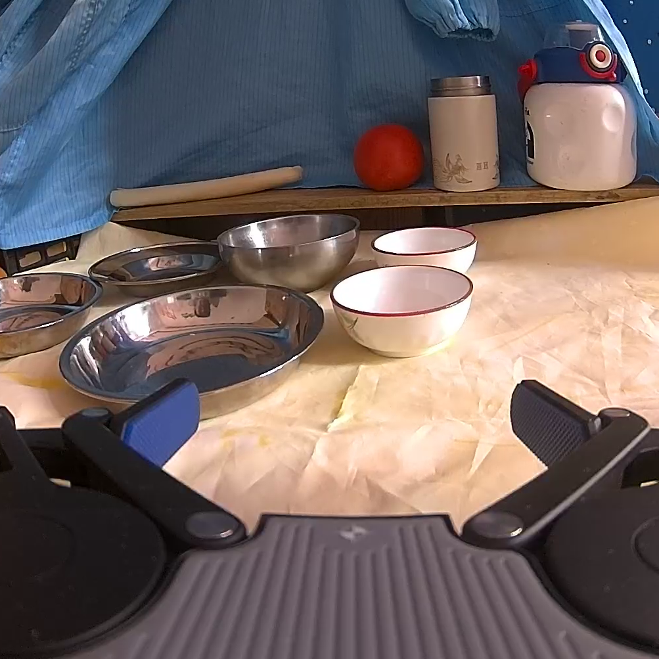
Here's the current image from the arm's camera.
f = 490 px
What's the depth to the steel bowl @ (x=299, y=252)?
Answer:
38.2 centimeters
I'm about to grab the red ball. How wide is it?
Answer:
7.0 centimeters
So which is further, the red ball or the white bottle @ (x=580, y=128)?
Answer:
the red ball
